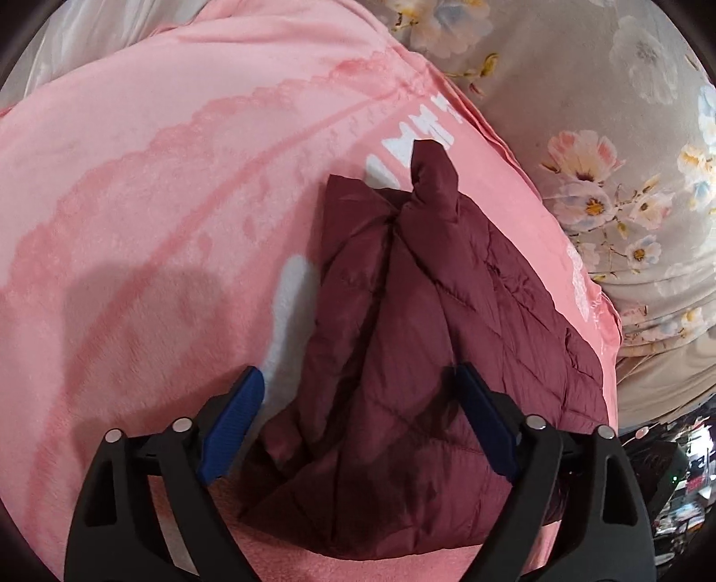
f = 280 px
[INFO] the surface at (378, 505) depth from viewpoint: 0.080 m
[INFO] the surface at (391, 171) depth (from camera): 0.251 m
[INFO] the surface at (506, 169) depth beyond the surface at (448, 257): 0.373 m
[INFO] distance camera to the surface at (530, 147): 0.500 m
